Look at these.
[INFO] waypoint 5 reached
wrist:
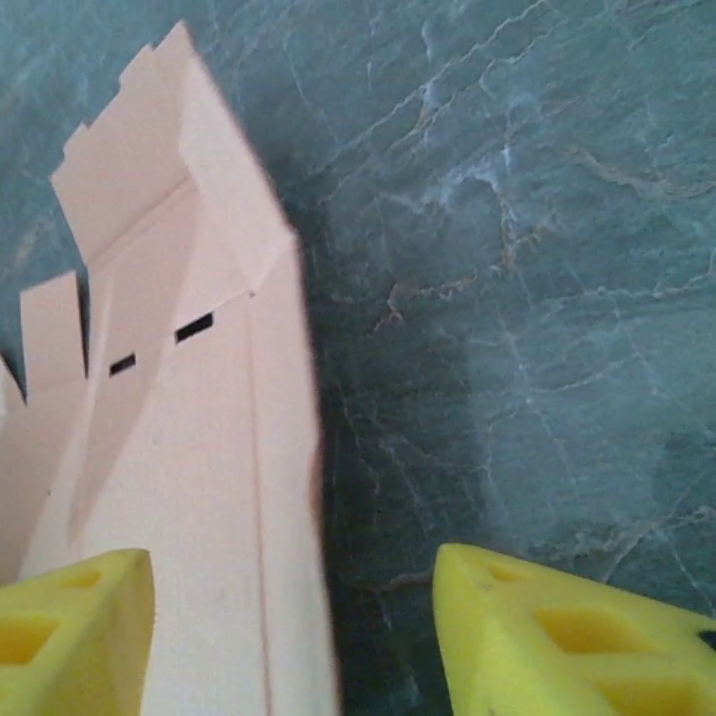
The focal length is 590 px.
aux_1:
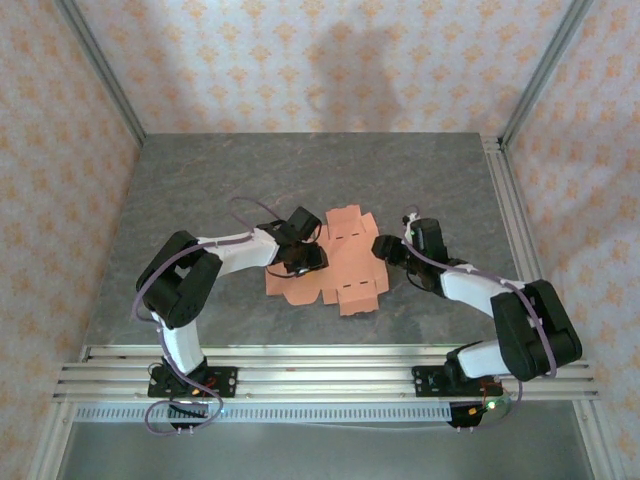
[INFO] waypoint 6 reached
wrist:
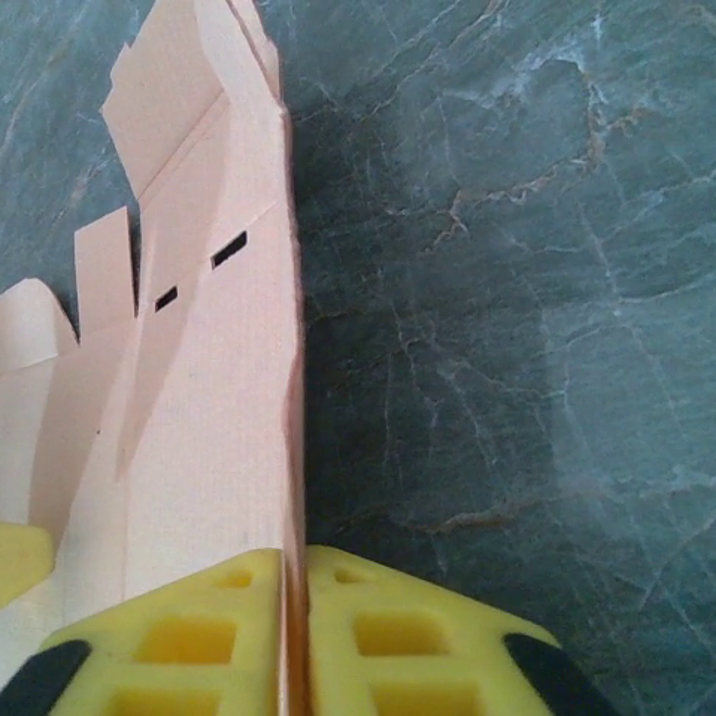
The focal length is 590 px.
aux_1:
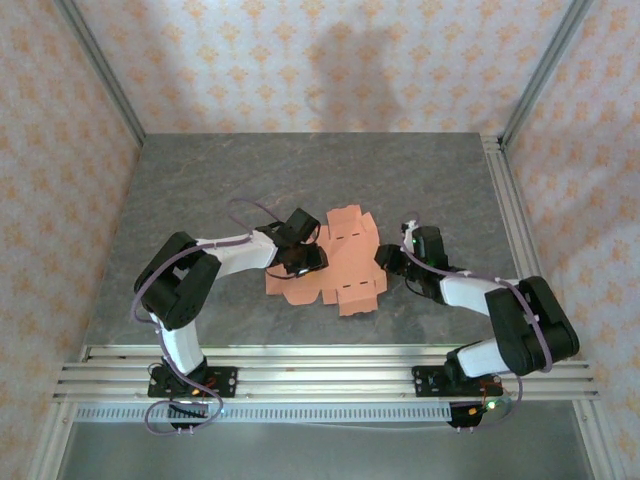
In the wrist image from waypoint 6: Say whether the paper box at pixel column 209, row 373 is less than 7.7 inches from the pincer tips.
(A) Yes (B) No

A

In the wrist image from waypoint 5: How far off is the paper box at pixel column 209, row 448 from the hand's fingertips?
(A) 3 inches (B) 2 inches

A

